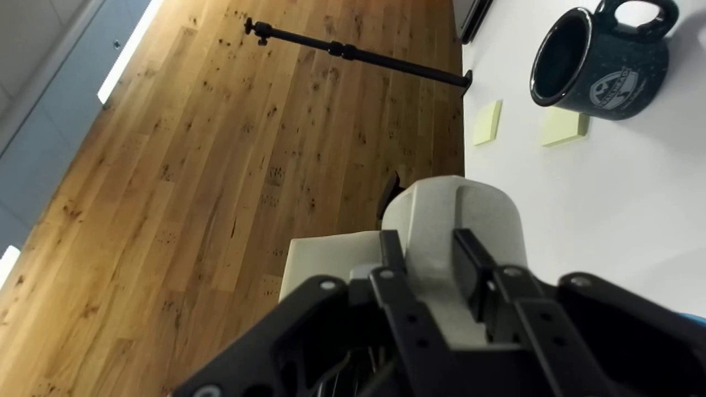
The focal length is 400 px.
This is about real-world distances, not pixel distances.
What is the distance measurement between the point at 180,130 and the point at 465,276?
1825 mm

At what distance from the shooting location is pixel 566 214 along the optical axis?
0.503m

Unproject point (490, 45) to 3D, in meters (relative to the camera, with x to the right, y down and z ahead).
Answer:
(0.266, -0.312, 0.807)

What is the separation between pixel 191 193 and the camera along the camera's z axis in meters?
1.677

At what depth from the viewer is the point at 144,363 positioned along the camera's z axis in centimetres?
144.7

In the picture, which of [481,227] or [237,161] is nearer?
[481,227]

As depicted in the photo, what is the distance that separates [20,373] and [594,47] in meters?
1.807

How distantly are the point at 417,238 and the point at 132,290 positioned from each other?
1.628m

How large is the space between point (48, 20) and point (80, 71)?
26.5 centimetres

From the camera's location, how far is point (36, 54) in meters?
1.945

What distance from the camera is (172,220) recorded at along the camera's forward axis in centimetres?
162.4

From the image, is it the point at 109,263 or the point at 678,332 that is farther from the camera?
the point at 109,263

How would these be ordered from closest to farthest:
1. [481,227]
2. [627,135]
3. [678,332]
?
1. [678,332]
2. [481,227]
3. [627,135]

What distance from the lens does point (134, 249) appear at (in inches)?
61.24

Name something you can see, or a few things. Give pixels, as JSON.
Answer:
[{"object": "bowl", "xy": [696, 318]}]

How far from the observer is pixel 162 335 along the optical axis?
4.886 feet

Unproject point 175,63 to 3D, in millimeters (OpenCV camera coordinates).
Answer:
(-828, -630, 1849)

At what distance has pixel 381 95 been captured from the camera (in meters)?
2.111
